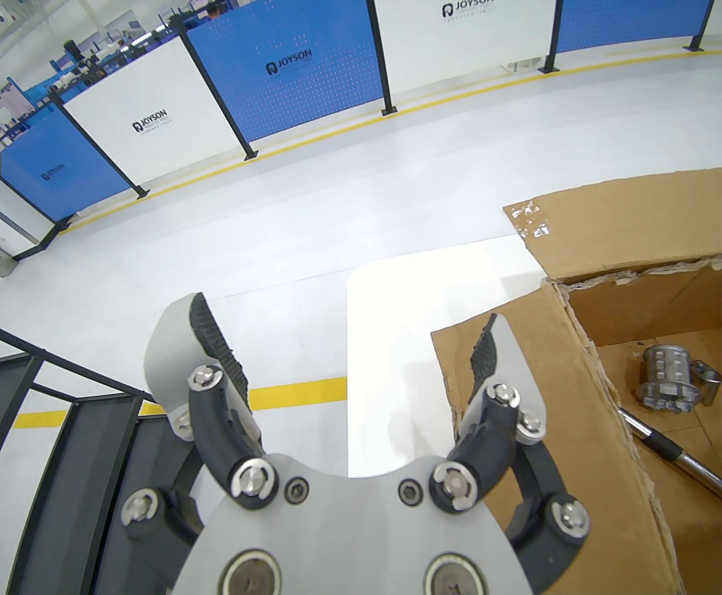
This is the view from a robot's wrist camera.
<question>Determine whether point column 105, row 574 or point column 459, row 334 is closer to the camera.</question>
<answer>Point column 459, row 334.</answer>
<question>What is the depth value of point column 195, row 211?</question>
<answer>About 7.6 feet.</answer>
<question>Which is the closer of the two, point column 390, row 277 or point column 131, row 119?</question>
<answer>Point column 390, row 277.</answer>
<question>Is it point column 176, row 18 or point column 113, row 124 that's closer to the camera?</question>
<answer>Point column 176, row 18.</answer>
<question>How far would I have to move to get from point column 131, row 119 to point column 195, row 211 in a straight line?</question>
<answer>About 3.7 feet.</answer>
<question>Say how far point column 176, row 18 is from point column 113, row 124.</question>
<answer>About 3.8 feet.</answer>
